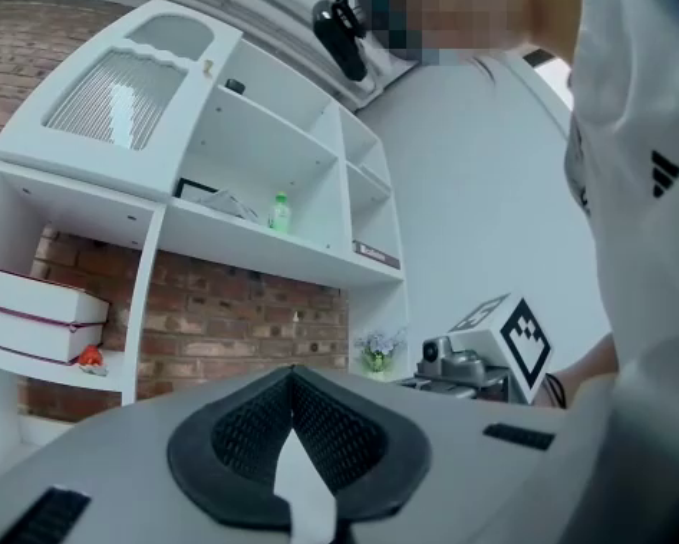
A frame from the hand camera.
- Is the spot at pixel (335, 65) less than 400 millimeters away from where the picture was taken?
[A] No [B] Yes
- [A] No
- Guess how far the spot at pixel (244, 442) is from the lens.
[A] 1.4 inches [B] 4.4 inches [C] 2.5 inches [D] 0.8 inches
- [C] 2.5 inches
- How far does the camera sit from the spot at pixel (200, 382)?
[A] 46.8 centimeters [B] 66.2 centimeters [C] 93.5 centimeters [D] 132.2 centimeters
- [A] 46.8 centimeters
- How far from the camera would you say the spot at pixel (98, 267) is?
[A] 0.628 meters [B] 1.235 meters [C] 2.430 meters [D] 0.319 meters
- [D] 0.319 meters
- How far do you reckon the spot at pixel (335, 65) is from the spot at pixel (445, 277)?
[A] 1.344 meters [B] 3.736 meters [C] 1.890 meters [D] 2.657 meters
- [A] 1.344 meters
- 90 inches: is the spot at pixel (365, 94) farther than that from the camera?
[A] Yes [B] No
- [B] No
